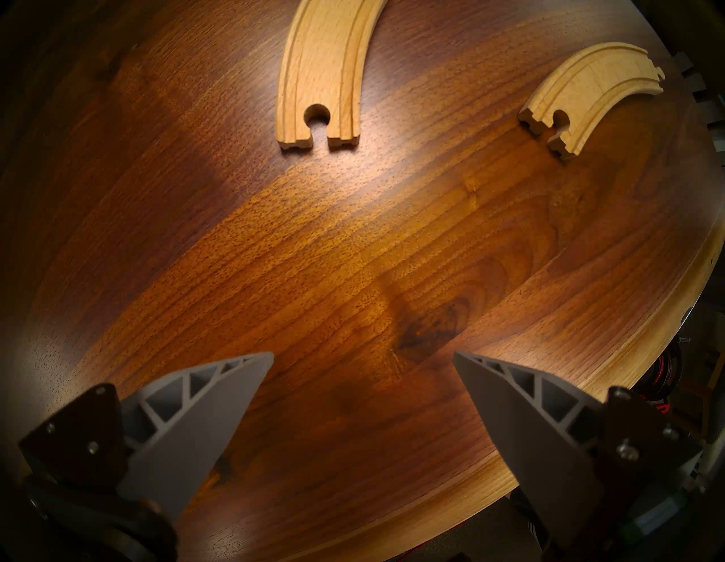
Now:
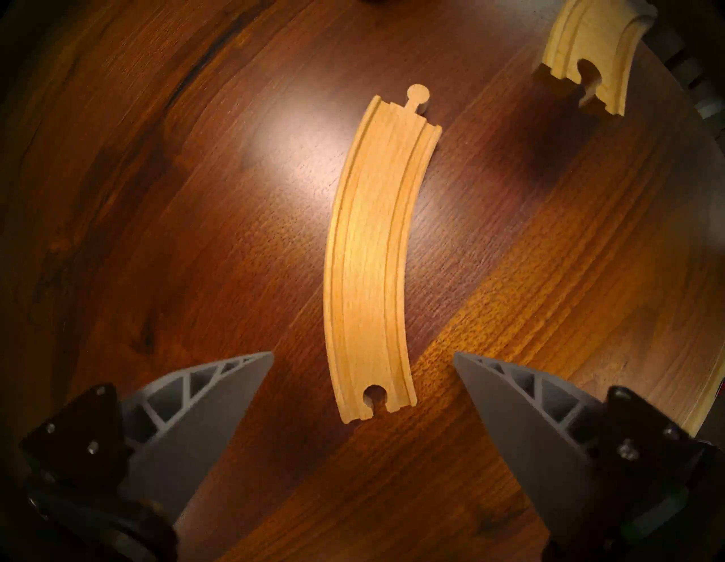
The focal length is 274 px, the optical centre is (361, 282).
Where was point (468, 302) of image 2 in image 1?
[431, 71]
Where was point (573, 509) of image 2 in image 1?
on the gripper
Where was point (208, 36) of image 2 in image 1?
out of view
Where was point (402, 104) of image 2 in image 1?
out of view
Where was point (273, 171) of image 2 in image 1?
out of view
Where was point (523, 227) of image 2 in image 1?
[493, 34]
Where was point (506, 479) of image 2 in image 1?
[439, 278]
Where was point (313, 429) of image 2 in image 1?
[242, 162]
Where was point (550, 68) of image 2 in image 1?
moved
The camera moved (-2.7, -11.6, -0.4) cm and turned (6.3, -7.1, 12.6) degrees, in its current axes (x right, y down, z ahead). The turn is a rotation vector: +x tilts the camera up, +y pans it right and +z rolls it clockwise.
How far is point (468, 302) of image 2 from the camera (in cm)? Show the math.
Match in image 1: (431, 71)
Lens distortion: too large to triangulate
Depth by eye: about 14.5 cm
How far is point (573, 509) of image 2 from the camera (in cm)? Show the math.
Match in image 1: it moves with the camera, so can't triangulate
Depth by eye: about 4.7 cm
